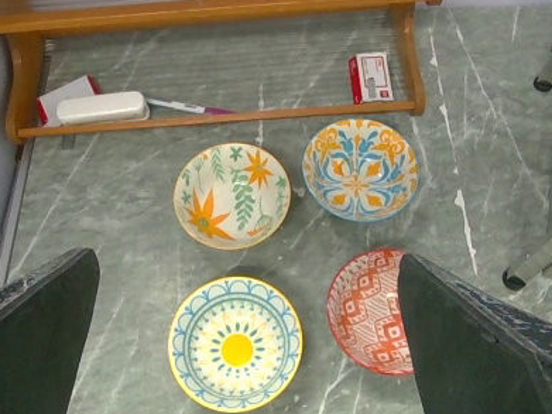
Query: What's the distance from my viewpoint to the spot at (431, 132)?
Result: 66.3 centimetres.
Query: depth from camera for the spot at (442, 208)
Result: The camera is 62.2 centimetres from the spot at (442, 208).
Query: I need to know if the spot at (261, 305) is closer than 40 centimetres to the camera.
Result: No
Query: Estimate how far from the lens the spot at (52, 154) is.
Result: I'd estimate 65.5 centimetres.
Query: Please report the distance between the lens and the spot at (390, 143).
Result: The spot at (390, 143) sits about 61.2 centimetres away.
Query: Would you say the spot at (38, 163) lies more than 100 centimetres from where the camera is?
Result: No
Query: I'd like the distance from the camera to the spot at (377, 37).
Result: Somewhere near 72.2 centimetres.
